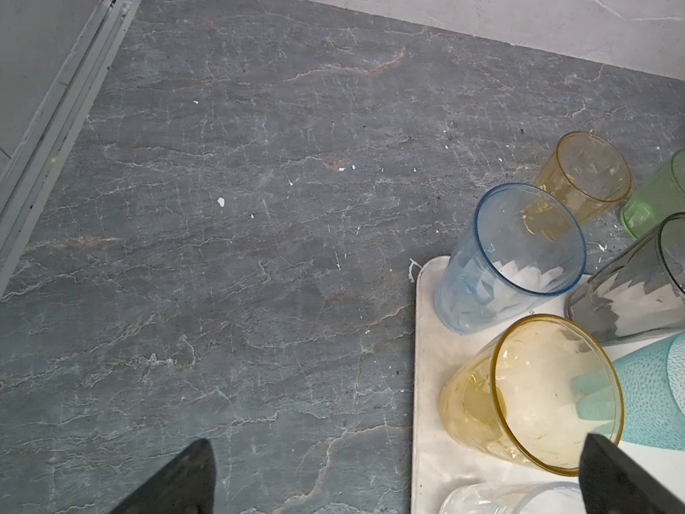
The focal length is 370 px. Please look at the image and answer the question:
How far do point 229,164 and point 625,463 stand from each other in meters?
0.410

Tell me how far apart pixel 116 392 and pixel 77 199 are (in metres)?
0.179

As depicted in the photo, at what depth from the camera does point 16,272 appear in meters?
0.361

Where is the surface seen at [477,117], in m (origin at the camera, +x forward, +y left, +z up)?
(0.473, -0.185, 0.176)

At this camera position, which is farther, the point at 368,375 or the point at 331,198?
the point at 331,198

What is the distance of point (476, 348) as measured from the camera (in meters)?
0.346

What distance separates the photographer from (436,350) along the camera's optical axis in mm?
343

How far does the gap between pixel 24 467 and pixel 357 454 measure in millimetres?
237

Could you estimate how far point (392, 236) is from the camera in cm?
39.4

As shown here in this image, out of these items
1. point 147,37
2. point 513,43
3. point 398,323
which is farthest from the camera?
point 513,43

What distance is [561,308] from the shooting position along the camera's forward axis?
368mm

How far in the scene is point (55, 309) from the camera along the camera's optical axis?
1.147 ft

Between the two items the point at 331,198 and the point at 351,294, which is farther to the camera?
the point at 331,198

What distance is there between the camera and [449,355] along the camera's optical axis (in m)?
0.342

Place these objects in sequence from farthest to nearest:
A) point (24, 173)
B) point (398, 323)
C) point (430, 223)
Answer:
1. point (24, 173)
2. point (430, 223)
3. point (398, 323)

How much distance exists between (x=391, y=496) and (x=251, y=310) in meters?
0.191

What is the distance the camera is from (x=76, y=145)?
0.416 meters

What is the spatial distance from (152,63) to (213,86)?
0.243ft

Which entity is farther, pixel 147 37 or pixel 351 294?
pixel 147 37

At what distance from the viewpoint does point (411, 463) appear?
308mm

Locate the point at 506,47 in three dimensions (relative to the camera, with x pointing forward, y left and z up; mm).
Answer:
(538, -258, 306)

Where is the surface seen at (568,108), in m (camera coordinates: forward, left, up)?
(0.496, -0.335, 0.205)

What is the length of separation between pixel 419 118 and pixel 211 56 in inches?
10.42
